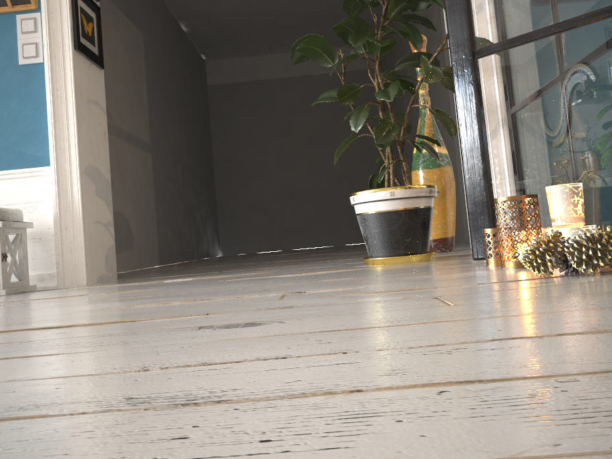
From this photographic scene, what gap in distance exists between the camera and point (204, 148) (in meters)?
8.30

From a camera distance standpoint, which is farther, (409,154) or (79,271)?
(409,154)

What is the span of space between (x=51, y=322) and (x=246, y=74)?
26.8 ft

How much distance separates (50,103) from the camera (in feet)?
9.38

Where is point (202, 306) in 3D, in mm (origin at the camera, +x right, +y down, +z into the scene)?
(-224, 166, 1289)

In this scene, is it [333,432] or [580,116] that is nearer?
[333,432]

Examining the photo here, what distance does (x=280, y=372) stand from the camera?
1.87 ft

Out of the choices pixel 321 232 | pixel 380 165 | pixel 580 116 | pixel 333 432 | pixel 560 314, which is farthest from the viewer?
pixel 321 232

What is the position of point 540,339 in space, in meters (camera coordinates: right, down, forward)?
(0.24, 0.11, 0.61)

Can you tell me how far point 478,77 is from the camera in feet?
6.07

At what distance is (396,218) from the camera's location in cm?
228

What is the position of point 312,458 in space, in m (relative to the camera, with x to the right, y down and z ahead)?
(0.00, 0.13, 0.34)

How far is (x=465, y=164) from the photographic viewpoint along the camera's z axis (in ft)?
6.21

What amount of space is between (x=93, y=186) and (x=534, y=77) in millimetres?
2213

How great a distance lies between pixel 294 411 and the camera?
0.43 m

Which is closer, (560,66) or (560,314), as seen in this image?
(560,314)

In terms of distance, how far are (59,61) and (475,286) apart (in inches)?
97.6

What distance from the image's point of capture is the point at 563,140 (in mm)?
1673

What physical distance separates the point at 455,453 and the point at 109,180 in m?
3.20

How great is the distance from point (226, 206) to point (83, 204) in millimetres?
6036

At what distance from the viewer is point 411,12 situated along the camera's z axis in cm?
565

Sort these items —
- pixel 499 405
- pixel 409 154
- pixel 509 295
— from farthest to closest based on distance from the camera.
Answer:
pixel 409 154, pixel 509 295, pixel 499 405

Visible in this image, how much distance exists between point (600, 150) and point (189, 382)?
1.43 m
